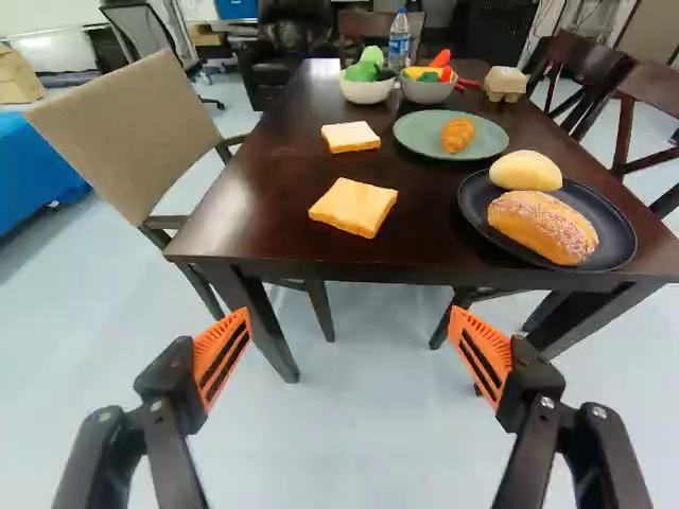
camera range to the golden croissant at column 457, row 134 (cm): 53.1
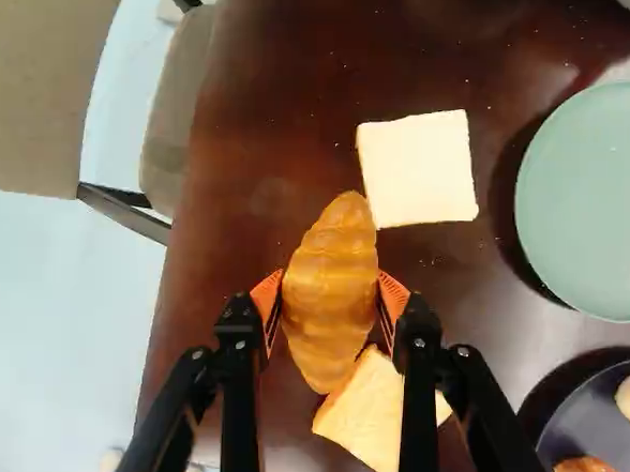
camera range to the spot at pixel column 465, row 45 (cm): 26.8
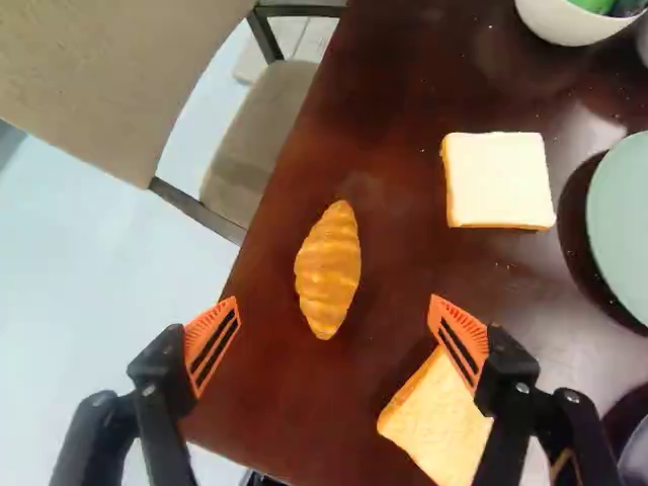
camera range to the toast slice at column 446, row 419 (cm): 23.2
